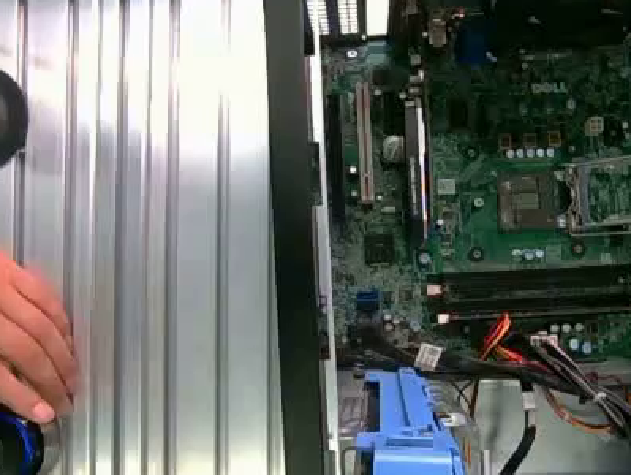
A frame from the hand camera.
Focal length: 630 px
Measured from the camera, pixel column 5, row 263 is 46.9 cm away.
The direct distance between pixel column 211, row 2 and pixel column 622, row 64 works out to 31.6 cm.
From the lens, pixel column 211, row 2 is about 51.0 cm away.
